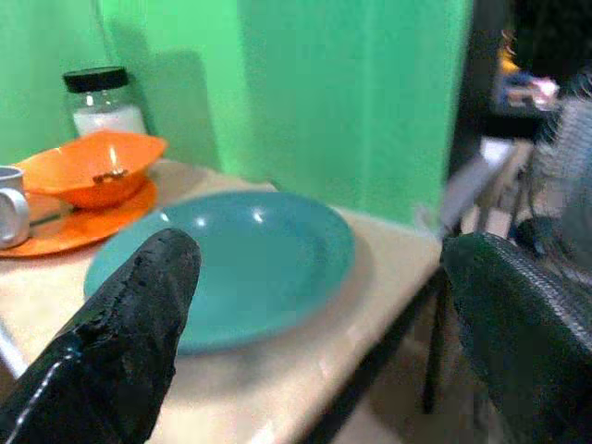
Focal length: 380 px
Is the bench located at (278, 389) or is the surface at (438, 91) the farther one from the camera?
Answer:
surface at (438, 91)
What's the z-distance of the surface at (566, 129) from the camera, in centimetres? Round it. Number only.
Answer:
58
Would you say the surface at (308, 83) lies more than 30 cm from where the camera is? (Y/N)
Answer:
Y.
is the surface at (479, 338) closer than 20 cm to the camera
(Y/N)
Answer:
Y.
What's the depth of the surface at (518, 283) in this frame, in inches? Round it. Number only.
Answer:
3
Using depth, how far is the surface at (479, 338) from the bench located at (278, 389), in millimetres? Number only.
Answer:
176
